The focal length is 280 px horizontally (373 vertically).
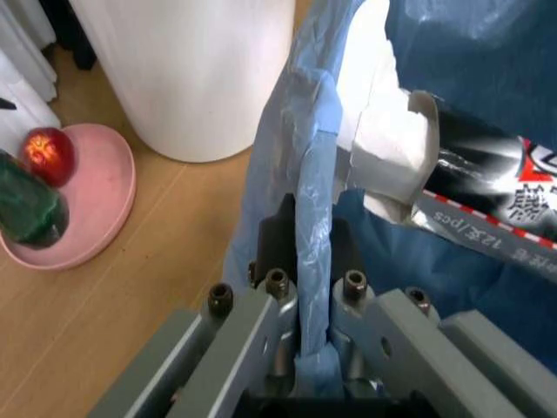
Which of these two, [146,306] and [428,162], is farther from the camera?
[146,306]

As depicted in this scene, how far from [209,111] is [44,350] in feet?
1.174

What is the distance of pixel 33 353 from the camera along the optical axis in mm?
400

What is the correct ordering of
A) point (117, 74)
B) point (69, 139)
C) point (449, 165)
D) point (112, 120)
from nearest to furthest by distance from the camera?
point (449, 165) < point (117, 74) < point (69, 139) < point (112, 120)

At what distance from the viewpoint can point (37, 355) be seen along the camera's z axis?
1.310ft

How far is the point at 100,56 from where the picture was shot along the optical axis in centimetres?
41.9

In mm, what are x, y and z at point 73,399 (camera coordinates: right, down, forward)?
(-280, 198, 382)

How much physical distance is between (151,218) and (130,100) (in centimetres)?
14.9

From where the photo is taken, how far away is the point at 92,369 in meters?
0.397

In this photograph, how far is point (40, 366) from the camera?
39.5 centimetres

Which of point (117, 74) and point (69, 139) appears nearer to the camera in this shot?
point (117, 74)

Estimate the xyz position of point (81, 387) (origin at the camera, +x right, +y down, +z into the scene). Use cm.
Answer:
(-27.3, 18.8, 38.8)

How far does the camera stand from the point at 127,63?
38.7 centimetres

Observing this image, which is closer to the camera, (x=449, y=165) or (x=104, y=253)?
(x=449, y=165)

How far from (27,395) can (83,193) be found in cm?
23.8

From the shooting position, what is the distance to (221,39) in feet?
1.199

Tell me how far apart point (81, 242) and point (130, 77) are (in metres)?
0.218

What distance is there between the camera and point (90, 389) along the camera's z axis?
0.387 metres

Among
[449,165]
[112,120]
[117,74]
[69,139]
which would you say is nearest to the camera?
[449,165]

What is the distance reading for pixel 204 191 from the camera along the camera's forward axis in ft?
1.670

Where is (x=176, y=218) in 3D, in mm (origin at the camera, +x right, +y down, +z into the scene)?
(-174, 12, 487)

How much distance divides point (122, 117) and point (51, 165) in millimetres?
152

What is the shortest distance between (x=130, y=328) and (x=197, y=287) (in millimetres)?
106
